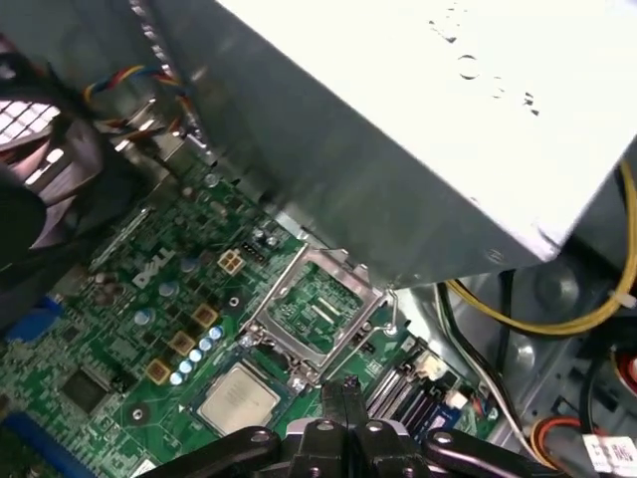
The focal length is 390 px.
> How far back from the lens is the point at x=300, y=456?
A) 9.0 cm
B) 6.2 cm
A
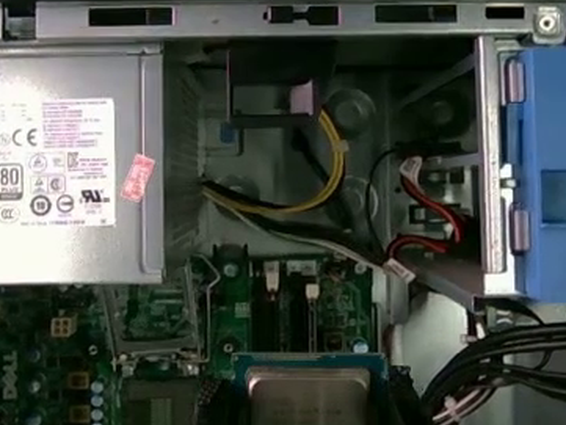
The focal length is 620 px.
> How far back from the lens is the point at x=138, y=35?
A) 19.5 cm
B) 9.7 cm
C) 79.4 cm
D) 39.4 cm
A
